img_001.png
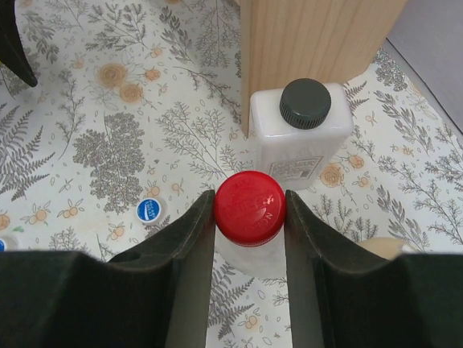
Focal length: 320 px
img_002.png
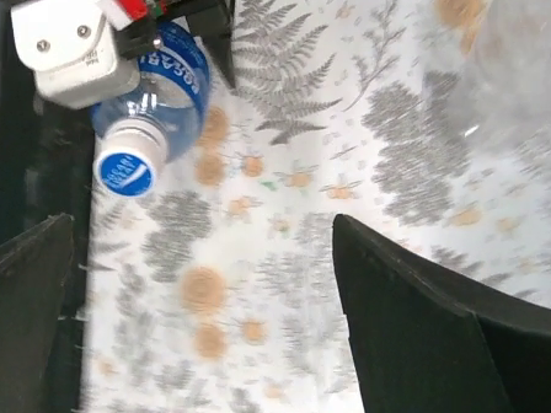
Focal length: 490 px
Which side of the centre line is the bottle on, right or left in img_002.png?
Left
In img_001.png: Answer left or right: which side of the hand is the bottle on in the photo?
Right
